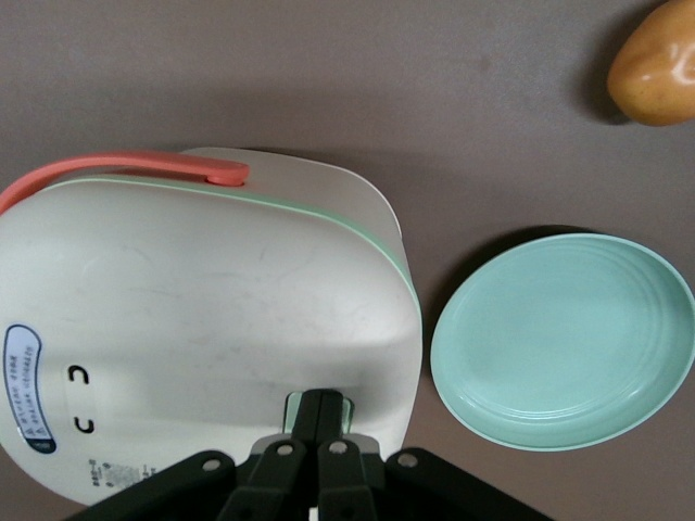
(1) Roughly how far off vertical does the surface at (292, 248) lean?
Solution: Around 40 degrees
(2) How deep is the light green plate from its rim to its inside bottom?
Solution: Around 0.7 in
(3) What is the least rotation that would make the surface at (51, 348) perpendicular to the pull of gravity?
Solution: Around 2 degrees
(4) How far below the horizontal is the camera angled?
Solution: Around 68 degrees
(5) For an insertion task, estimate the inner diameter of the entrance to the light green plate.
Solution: Around 7.3 in
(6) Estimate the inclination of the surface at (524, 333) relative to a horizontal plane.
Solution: Around 1 degree
